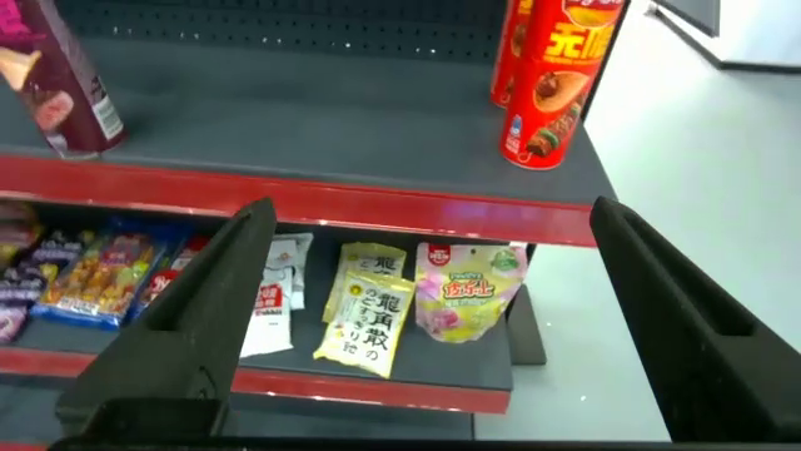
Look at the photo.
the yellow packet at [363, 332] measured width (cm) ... 12.2
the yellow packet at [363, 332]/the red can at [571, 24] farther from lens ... yellow packet
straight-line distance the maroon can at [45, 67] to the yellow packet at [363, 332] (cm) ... 56.4
